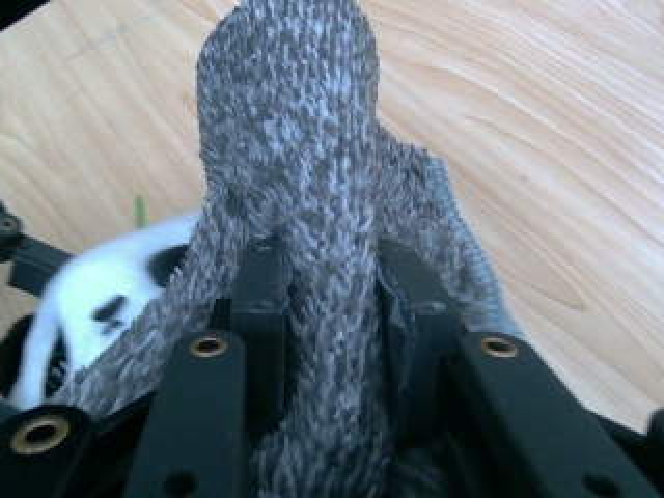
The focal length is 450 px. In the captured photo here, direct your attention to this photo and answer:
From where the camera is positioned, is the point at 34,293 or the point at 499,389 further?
the point at 34,293

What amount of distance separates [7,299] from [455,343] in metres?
0.246

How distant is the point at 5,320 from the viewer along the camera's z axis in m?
0.221

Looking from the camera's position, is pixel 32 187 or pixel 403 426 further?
pixel 32 187

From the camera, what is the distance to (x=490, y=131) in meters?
0.249

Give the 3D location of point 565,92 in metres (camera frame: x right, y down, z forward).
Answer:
(0.126, -0.085, 0.256)

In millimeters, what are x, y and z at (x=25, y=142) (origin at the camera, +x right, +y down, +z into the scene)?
(-196, -69, 271)

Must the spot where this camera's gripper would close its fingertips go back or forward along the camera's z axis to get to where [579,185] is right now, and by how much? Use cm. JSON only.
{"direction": "forward", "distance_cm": 12.0}

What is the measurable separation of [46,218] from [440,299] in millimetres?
250

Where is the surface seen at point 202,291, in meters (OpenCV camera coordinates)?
(-0.027, 0.009, 0.093)

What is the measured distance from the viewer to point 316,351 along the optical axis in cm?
8.1

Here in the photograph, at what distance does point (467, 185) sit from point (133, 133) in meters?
0.196

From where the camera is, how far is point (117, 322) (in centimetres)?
11.4

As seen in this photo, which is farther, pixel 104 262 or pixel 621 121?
pixel 621 121

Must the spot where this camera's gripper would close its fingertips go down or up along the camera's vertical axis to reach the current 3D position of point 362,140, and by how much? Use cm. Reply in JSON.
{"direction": "up", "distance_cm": 2.9}

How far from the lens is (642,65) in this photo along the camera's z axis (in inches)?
10.24

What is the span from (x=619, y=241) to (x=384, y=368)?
0.604 ft

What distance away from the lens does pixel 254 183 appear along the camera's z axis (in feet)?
0.317

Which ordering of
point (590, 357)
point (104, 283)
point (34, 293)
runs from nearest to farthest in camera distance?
1. point (104, 283)
2. point (34, 293)
3. point (590, 357)

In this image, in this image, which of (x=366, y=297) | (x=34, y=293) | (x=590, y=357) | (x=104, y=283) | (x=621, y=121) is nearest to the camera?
(x=366, y=297)

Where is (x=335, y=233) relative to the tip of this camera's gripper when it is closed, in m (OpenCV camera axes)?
(0.002, -0.009, -0.024)

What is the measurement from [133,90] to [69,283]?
0.665ft

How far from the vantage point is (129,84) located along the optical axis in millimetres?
284

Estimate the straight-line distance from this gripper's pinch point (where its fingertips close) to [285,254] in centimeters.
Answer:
2.4

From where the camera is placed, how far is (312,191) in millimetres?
92

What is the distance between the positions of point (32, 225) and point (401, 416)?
0.829 feet

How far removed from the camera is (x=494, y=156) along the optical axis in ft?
0.795
